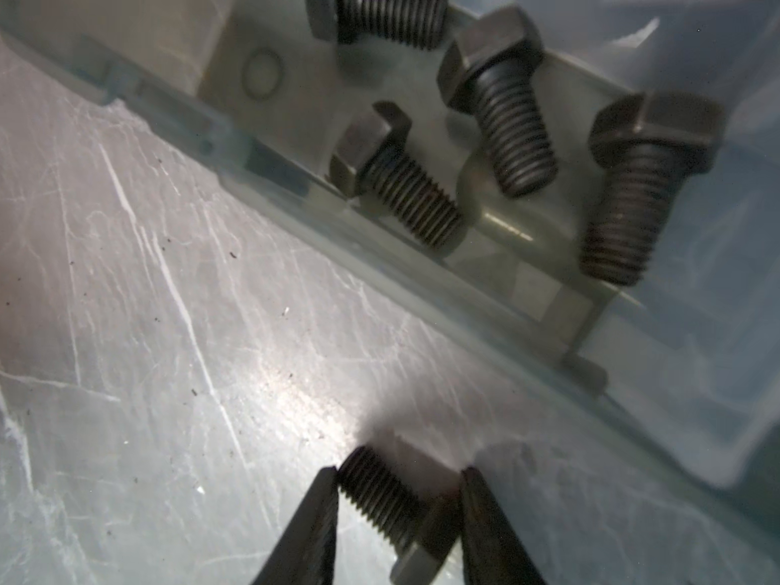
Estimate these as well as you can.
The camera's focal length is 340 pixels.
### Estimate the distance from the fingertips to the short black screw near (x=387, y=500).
0.5 centimeters

